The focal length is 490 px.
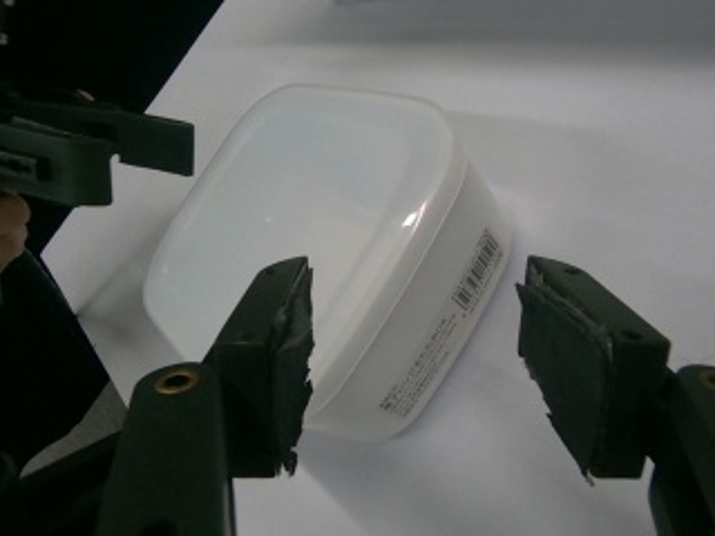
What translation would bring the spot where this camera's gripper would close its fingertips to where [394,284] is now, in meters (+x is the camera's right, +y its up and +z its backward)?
(-0.003, 0.002, -0.025)

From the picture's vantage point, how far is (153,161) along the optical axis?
23.2 cm

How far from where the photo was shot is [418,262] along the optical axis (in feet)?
0.46

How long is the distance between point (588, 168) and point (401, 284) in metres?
0.10

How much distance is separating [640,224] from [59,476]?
172 millimetres

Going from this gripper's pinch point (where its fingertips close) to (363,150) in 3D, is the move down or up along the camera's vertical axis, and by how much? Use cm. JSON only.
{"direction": "up", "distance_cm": 4.5}

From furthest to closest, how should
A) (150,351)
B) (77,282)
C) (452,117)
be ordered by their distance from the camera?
(77,282) > (150,351) > (452,117)

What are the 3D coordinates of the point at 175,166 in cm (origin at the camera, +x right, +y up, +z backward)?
(-8.5, 4.8, -23.1)

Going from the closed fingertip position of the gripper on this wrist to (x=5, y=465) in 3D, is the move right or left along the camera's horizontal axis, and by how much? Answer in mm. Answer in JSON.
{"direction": "left", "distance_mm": 55}

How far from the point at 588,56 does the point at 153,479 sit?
223 millimetres

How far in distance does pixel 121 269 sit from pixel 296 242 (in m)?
0.26

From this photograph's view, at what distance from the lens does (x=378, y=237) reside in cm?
14.1

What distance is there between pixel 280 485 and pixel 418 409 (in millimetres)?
72

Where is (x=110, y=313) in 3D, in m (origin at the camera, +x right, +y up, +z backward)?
(-0.174, -0.032, -0.350)

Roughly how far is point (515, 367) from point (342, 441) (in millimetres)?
75

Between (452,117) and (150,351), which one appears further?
(150,351)

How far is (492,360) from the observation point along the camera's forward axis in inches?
6.78

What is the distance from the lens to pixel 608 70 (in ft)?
0.64

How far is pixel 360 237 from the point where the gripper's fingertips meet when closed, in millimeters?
38

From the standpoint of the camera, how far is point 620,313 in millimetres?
74

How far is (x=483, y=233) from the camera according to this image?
16.5 centimetres

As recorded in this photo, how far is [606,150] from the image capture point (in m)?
0.18

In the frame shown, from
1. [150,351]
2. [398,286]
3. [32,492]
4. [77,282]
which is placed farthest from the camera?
[77,282]

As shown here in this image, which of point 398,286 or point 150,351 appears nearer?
point 398,286

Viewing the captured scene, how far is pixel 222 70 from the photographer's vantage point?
420mm

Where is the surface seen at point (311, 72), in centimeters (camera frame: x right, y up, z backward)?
(-3.1, 13.3, -33.2)

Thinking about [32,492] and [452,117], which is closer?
[32,492]
